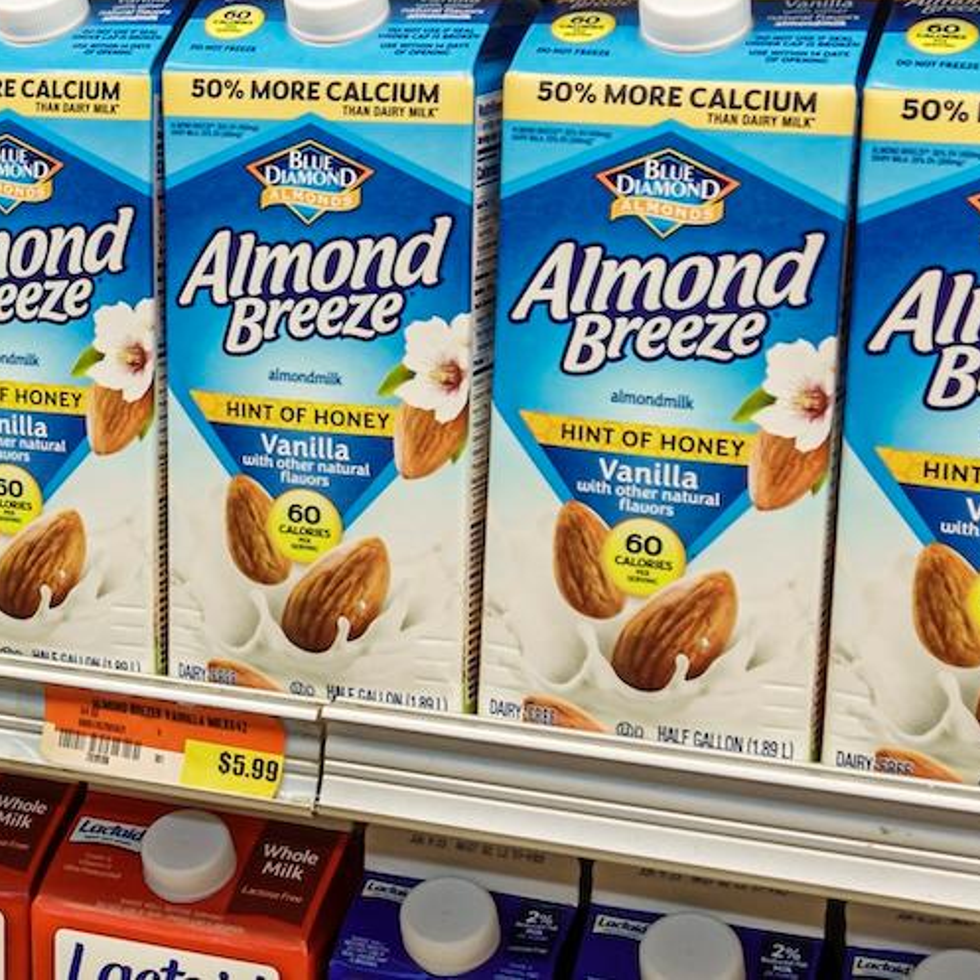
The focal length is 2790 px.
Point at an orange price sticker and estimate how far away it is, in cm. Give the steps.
Pixel: (164, 742)
Edge pixels: (44, 722), (284, 764)
Apparent size = √((284 - 44)² + (764 - 722)²) = 244 px
Actual size ≈ 7.5 cm
Distance = focal length × actual size / apparent size = 2790 × 7.5 / 244 = 85.8 cm
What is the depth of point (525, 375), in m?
0.793
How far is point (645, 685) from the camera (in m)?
0.798
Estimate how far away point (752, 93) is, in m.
0.756
